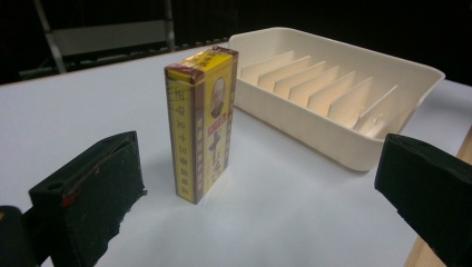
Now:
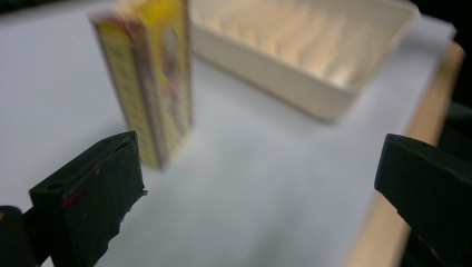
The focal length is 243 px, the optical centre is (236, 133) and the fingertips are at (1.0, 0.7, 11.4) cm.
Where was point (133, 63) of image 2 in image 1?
[189, 102]
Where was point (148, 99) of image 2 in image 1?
[196, 135]
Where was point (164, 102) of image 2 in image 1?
[208, 139]
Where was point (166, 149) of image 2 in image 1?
[203, 185]
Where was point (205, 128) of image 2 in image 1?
[238, 170]
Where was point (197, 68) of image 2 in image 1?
[235, 116]
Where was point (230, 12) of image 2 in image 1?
[268, 72]
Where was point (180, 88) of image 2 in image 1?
[222, 129]
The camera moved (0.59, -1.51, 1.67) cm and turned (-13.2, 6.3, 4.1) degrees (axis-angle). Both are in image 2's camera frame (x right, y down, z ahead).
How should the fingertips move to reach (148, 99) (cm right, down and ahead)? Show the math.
Same point in image 1: (196, 135)
Lens distortion: small
Without the rotation = (196, 135) rotated by (13.2, -6.3, -4.1) degrees = (165, 81)
Disparity in y = 81 - 99 = -18 px
Pixels from centre = 81 - 133 = -52 px
Depth = (focal length * move down - pixels from centre * move ahead) / disparity = (243 * (-1.51) - (-52) * 1.67) / (-18) = (-366.93 - (-86.84)) / (-18) = -280.09 / (-18) = 15.6 cm
Right of the camera = (x - centre x) * depth / focal length = (148 - 236) * 15.6 / 243 = -5.6 cm
Down from the camera = (y - centre y) * depth / focal length = (99 - 133) * 15.6 / 243 = -2.2 cm
Offset = (right, down, depth) - fingertips = (-5.6, -2.2, 15.6) - (1.0, 0.7, 11.4) = (-6.6, -2.9, 4.2) cm
Between the fingers? no
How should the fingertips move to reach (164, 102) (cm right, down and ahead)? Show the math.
Same point in image 1: (208, 139)
Lens distortion: small
Without the rotation = (208, 139) rotated by (13.2, -6.3, -4.1) degrees = (178, 85)
Disparity in y = 85 - 102 = -17 px
Pixels from centre = 85 - 133 = -48 px
Depth = (focal length * move down - pixels from centre * move ahead) / disparity = (243 * (-1.51) - (-48) * 1.67) / (-17) = (-366.93 - (-80.16)) / (-17) = -286.77 / (-17) = 16.9 cm
Right of the camera = (x - centre x) * depth / focal length = (164 - 236) * 16.9 / 243 = -5.0 cm
Down from the camera = (y - centre y) * depth / focal length = (102 - 133) * 16.9 / 243 = -2.2 cm
Offset = (right, down, depth) - fingertips = (-5.0, -2.2, 16.9) - (1.0, 0.7, 11.4) = (-6.0, -2.9, 5.5) cm
Between the fingers? no
